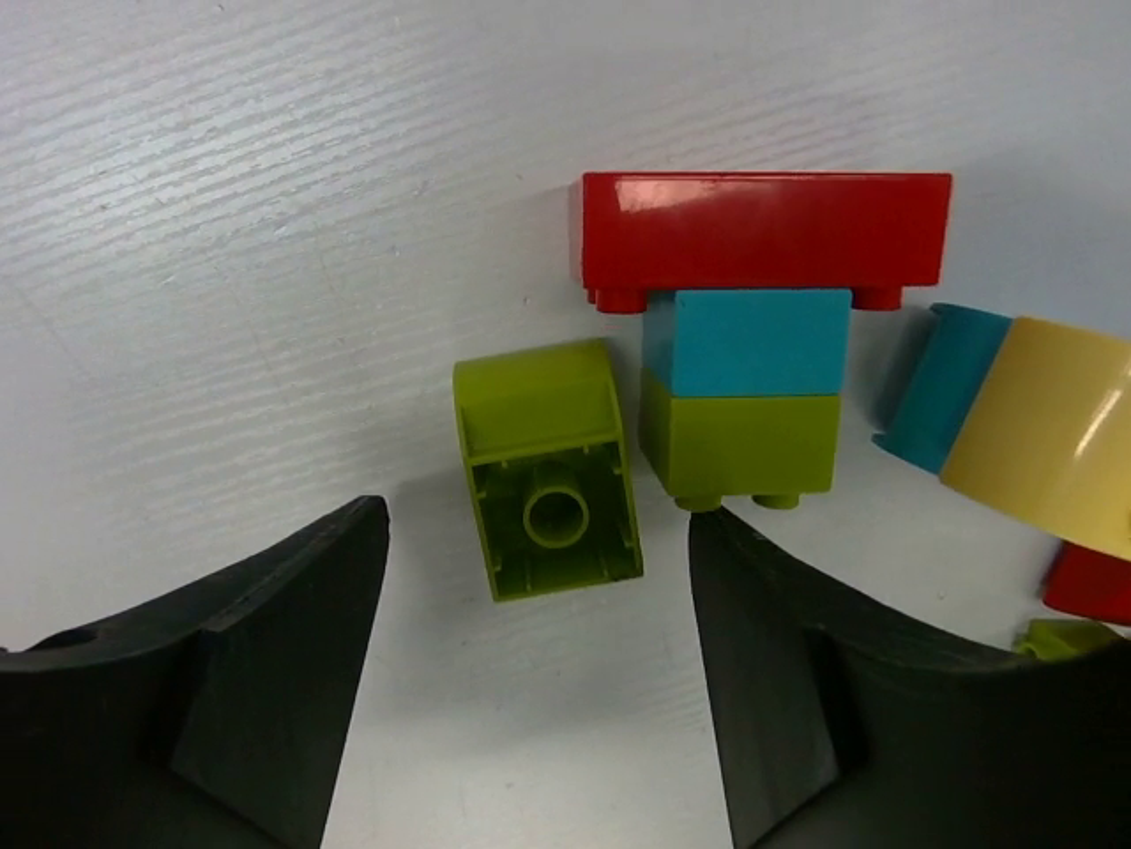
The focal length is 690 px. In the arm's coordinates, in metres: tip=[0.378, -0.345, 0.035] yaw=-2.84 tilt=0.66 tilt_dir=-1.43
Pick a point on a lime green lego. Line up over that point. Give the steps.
Lime green lego: at (536, 411)
Spot straight below the gripper: (532, 514)
Error right in the picture ≈ -0.001 m
Error up in the picture ≈ 0.025 m
Picture right, in the arm's axes = (cos(yaw), sin(yaw)) = (cos(-2.84), sin(-2.84)) = (-0.955, -0.297)
Picture up, in the arm's axes = (-sin(yaw), cos(yaw)) = (0.297, -0.955)
Move = error right × picture right + error up × picture up = -0.001 × (-0.955, -0.297) + 0.025 × (0.297, -0.955) = (0.008, -0.024) m
Target = tip + move = (0.378, -0.345) + (0.008, -0.024) = (0.386, -0.369) m
Distance to move = √(0.008² + (-0.024)²) = 0.025 m
Lined up to begin with (within 0.02 m)? 0.025 ≥ 0.02, so no
